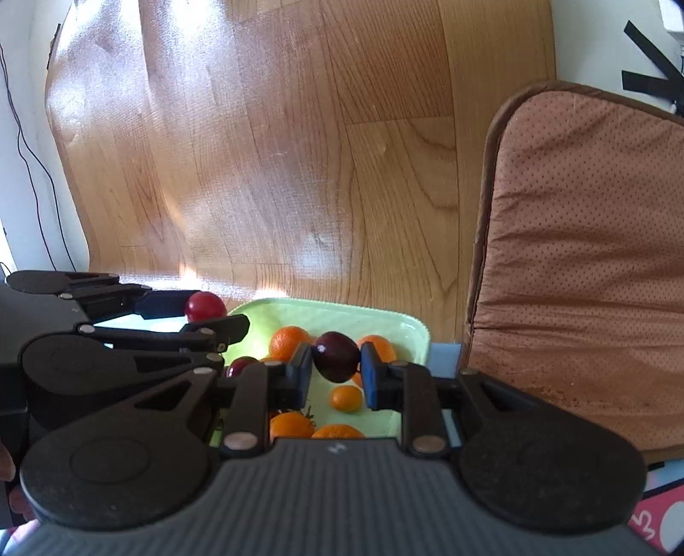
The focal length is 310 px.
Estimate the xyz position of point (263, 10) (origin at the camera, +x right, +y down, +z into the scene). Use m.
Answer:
(-0.062, -0.234, 0.206)

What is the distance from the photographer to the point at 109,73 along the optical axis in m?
0.299

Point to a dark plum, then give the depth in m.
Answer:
(337, 356), 0.135 m

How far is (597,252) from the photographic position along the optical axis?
20.8cm

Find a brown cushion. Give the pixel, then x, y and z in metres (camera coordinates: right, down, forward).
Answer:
[577, 265], at (0.216, -0.008, 0.222)

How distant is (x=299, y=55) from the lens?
0.220 m

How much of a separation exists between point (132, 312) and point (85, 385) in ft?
0.333

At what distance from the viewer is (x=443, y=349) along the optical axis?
0.910ft

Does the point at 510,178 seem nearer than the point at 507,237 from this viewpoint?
Yes

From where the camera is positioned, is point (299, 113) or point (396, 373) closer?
point (396, 373)

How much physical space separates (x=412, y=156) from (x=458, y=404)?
218 millimetres

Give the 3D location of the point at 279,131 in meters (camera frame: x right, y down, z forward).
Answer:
(-0.050, -0.130, 0.268)

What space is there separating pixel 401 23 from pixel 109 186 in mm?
478

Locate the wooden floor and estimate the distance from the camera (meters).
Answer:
(278, 150), 0.280 meters

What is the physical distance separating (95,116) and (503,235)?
565 millimetres

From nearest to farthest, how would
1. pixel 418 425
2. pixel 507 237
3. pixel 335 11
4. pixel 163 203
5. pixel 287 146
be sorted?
pixel 418 425
pixel 335 11
pixel 507 237
pixel 287 146
pixel 163 203

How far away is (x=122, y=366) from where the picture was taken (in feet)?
0.307

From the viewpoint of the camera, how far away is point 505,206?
0.229m

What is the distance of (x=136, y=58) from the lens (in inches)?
10.85

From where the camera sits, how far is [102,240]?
1.609 ft
